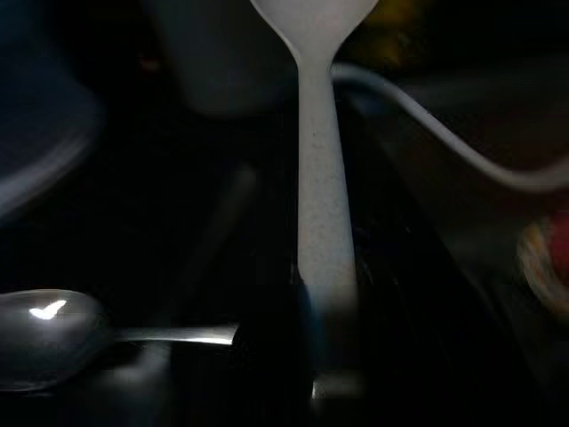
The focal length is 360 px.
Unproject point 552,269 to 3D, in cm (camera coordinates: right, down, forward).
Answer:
(28.9, 6.1, 39.7)

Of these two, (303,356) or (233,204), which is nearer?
(303,356)

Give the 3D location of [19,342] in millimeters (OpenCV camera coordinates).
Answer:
(-103, 49, 136)

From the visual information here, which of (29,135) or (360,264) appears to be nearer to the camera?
(360,264)

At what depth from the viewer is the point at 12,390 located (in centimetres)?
12.9

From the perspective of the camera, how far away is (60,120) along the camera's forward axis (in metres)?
0.264

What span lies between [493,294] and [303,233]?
14.42 inches

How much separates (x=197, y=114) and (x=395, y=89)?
0.163 m

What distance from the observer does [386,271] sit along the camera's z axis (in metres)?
0.109

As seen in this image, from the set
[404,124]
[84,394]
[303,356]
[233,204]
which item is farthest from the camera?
[404,124]

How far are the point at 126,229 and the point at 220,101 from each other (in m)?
0.120

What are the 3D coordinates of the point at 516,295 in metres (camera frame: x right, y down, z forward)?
(0.245, 0.089, 0.388)

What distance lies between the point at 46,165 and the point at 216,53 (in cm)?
13.6

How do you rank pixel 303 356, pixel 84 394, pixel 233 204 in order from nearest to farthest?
pixel 303 356 → pixel 84 394 → pixel 233 204

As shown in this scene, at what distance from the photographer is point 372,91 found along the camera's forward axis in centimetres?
30.1

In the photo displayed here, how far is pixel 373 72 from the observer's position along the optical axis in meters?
0.324

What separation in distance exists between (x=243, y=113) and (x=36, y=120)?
0.481 feet

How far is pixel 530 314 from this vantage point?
0.377 metres

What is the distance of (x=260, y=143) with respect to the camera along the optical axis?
254 mm

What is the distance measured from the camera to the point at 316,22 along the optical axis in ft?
0.533

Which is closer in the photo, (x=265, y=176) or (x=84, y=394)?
(x=84, y=394)

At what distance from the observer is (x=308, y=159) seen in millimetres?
121
